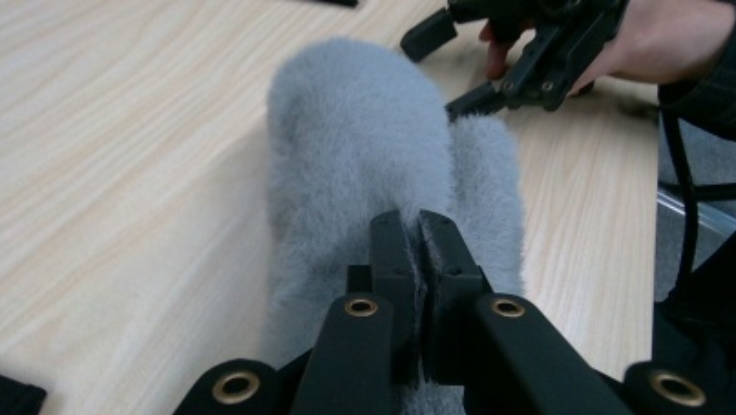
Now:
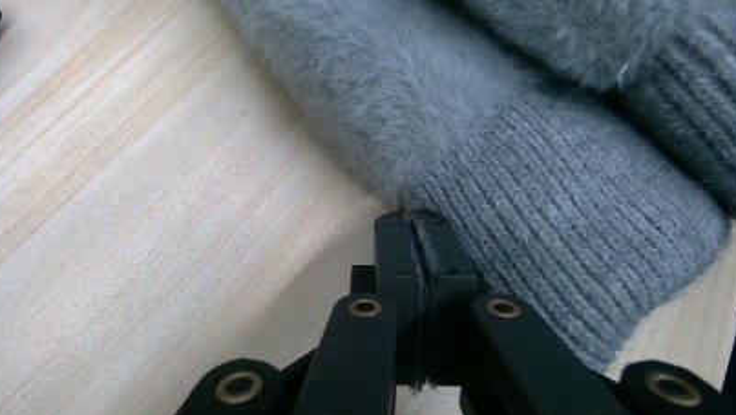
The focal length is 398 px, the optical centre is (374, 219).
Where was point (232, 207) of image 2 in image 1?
out of view
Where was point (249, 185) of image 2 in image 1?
out of view
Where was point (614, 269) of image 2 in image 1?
out of view
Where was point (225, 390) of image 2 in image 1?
on the gripper
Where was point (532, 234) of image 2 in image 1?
out of view
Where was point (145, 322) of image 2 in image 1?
out of view
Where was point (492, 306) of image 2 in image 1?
on the gripper
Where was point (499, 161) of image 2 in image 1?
out of view
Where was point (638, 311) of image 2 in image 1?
out of view
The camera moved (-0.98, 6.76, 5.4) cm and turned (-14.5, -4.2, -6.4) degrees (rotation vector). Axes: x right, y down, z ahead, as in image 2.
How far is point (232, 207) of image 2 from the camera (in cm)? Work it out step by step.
Match in image 1: out of view, so can't triangulate
Depth: about 11.4 cm
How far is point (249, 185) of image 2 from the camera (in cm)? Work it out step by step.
Match in image 1: out of view, so can't triangulate
Depth: about 11.6 cm
